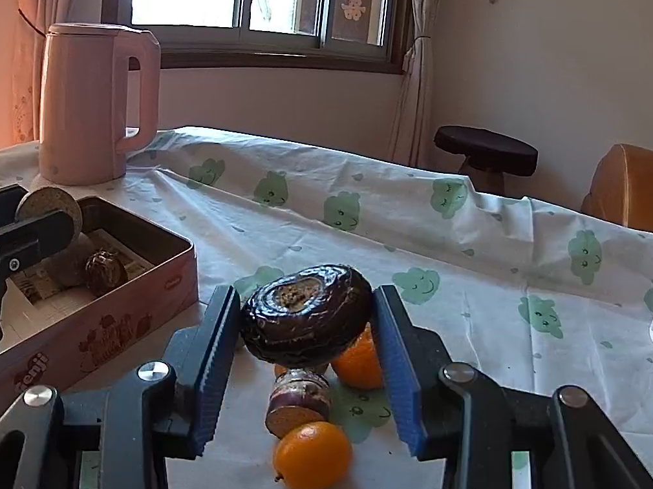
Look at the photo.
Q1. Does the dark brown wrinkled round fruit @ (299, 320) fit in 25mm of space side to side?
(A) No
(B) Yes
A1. A

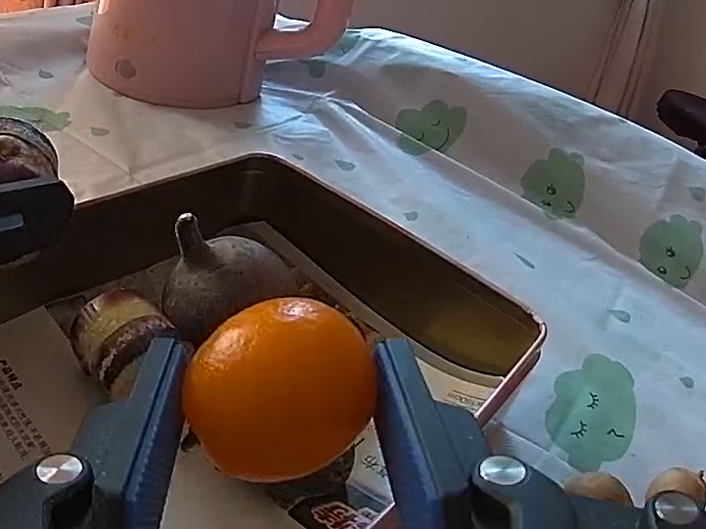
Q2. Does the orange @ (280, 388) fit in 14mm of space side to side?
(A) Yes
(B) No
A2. B

